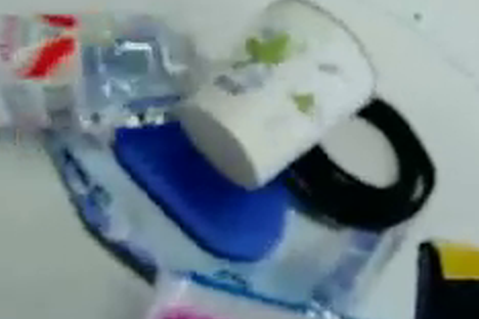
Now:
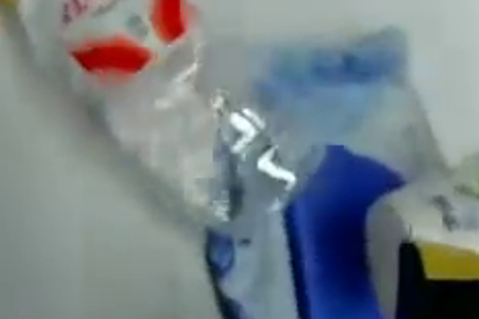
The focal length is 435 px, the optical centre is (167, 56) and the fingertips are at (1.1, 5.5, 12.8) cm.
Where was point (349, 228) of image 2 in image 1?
[177, 141]
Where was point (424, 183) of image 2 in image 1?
[202, 77]
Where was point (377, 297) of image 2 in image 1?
[231, 177]
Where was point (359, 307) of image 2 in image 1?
[224, 195]
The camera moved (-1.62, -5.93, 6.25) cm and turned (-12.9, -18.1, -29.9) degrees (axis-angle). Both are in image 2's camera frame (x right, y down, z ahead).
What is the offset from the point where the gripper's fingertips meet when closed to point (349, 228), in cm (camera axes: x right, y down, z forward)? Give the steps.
In image 1: (177, 141)
Lens distortion: too large to triangulate
Estimated depth ≈ 16.9 cm
Right of the camera ≈ 8.0 cm
Down from the camera ≈ 7.6 cm
Offset = (right, down, depth) − fingertips = (8.0, 7.6, 16.9) − (1.1, 5.5, 12.8) = (6.9, 2.1, 4.1) cm
Would the fingertips close on that exact spot? no
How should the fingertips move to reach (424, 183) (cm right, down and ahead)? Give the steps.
In image 1: (202, 77)
Lens distortion: too large to triangulate
Estimated depth ≈ 13.5 cm
Right of the camera ≈ 9.5 cm
Down from the camera ≈ 4.7 cm
Offset = (right, down, depth) − fingertips = (9.5, 4.7, 13.5) − (1.1, 5.5, 12.8) = (8.4, -0.8, 0.7) cm
Would the fingertips close on that exact spot? no
